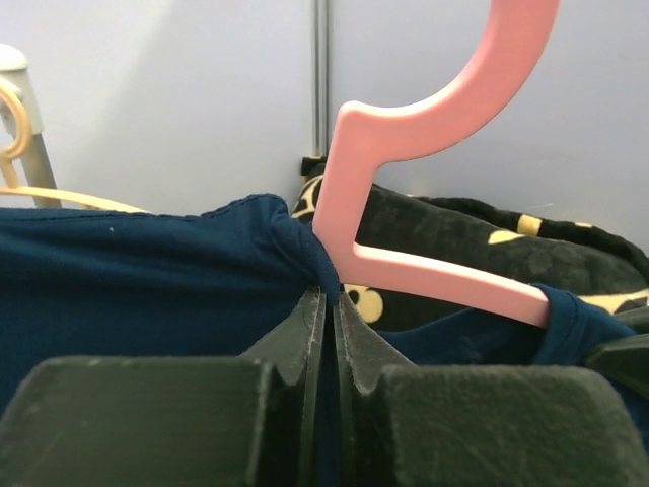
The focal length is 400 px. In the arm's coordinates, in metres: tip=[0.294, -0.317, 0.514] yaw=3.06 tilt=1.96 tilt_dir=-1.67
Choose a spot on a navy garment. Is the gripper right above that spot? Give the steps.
Navy garment: pixel (97, 283)
Where the gripper would land: (328, 296)
Offset right in the image ≈ -0.087 m
Offset up in the image ≈ 0.001 m
Image right, in the arm's axes = (cos(yaw), sin(yaw)) = (cos(3.06), sin(3.06)) = (-0.997, 0.082)
Image up, in the arm's axes = (-sin(yaw), cos(yaw)) = (-0.082, -0.997)
Move = offset right × image right + offset up × image up = -0.087 × (-0.997, 0.082) + 0.001 × (-0.082, -0.997) = (0.087, -0.008) m
Goal = tip + move = (0.294, -0.317) + (0.087, -0.008) = (0.381, -0.325) m
Length of the move = √(0.087² + (-0.008)²) = 0.087 m
Lined up (within 0.02 m)? 0.087 ≥ 0.02, so no
